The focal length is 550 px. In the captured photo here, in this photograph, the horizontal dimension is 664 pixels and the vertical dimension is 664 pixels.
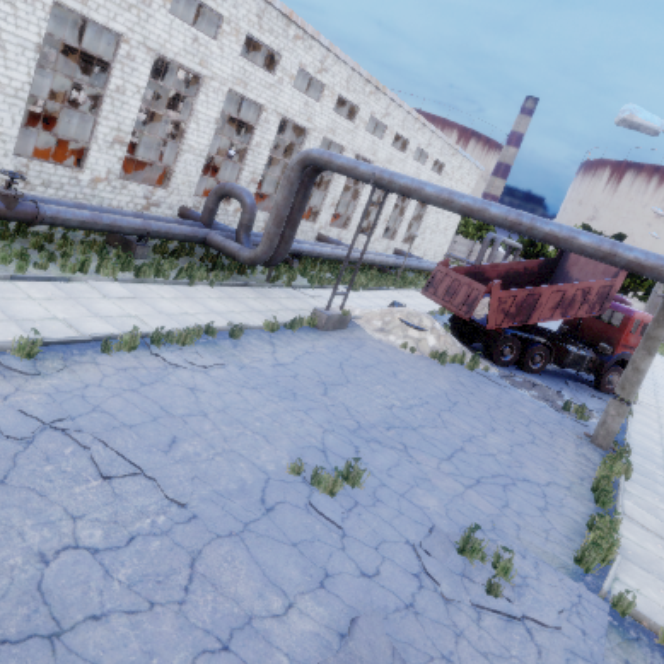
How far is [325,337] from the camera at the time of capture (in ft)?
55.8

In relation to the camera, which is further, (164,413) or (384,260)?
(384,260)

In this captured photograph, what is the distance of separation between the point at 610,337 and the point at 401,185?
13607 millimetres

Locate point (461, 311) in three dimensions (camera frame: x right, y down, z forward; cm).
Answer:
(461, -92, 2111)

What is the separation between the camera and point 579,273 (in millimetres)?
24687

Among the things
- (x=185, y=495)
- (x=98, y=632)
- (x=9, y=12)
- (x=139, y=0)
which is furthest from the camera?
(x=139, y=0)

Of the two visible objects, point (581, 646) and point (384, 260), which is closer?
point (581, 646)

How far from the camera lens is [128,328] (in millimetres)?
11511

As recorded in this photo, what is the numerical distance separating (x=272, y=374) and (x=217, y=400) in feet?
7.94

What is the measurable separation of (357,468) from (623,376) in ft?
35.0

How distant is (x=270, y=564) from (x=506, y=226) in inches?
441

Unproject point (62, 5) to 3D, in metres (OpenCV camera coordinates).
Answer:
(-8.64, -10.49, 15.30)

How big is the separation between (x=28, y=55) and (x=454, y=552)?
17.4m

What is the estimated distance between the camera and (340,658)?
5.91 metres

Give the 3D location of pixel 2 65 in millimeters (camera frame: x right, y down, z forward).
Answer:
(-10068, -8133, 14541)

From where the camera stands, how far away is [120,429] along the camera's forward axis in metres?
7.88

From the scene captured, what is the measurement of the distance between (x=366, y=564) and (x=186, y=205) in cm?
1997

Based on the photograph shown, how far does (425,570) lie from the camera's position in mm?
7987

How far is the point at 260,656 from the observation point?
18.4ft

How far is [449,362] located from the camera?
65.1 ft

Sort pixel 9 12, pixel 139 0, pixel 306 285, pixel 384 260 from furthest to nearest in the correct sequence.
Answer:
pixel 384 260, pixel 306 285, pixel 139 0, pixel 9 12

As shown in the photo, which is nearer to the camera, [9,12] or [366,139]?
[9,12]

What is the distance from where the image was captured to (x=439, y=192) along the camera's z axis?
15.6m
